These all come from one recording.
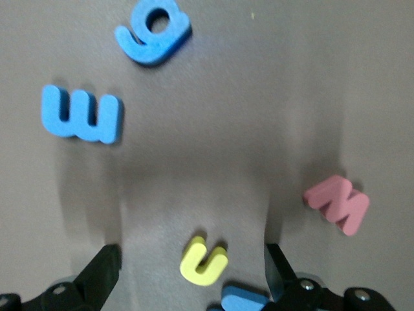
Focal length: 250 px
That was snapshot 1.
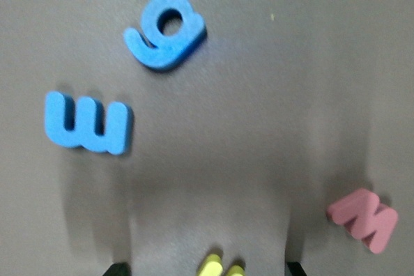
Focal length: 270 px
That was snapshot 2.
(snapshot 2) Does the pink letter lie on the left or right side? right
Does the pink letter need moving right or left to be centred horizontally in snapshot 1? left
